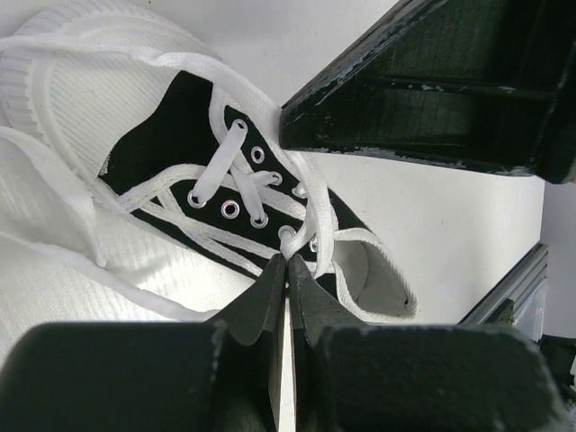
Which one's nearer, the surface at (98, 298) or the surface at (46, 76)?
The surface at (46, 76)

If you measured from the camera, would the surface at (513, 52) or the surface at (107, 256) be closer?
The surface at (513, 52)

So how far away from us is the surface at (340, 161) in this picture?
28.6 centimetres

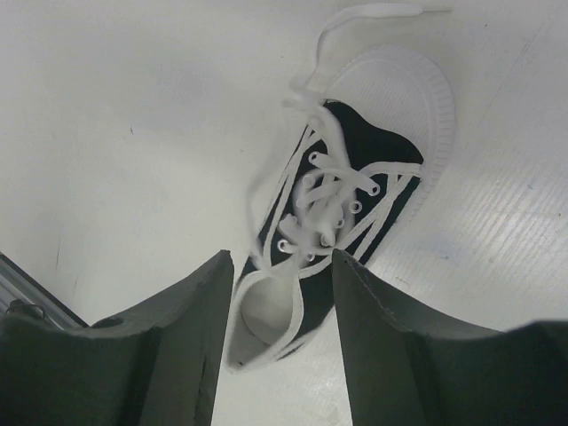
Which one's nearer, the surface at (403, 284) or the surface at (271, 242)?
The surface at (271, 242)

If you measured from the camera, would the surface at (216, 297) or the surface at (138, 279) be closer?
The surface at (216, 297)

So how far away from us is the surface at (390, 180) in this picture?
21.3 centimetres

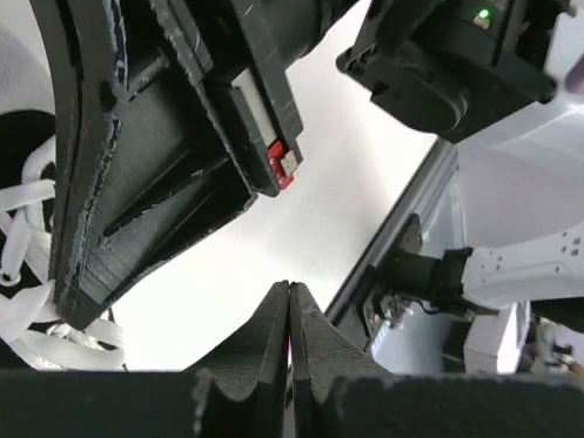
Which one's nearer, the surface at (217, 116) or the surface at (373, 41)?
The surface at (217, 116)

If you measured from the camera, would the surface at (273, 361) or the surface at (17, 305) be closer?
The surface at (273, 361)

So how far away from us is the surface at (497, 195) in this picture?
83.7 centimetres

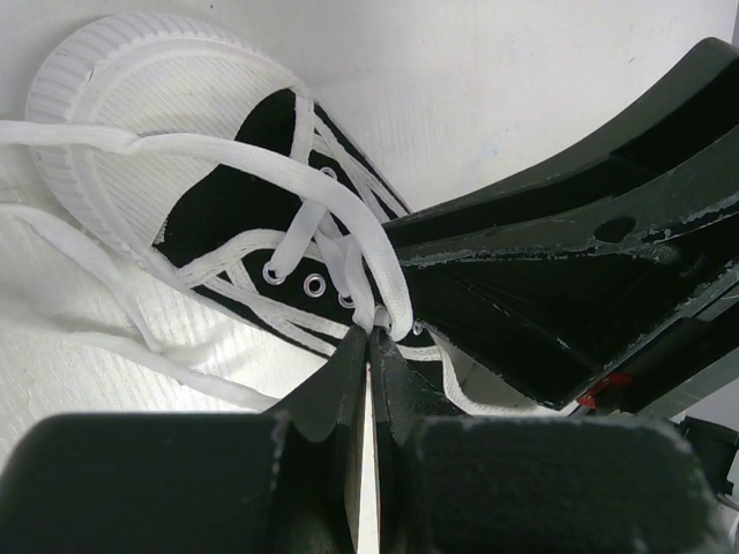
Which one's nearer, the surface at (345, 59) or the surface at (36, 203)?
The surface at (36, 203)

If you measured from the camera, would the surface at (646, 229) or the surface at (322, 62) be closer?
The surface at (646, 229)

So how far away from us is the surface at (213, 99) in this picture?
14.4 centimetres

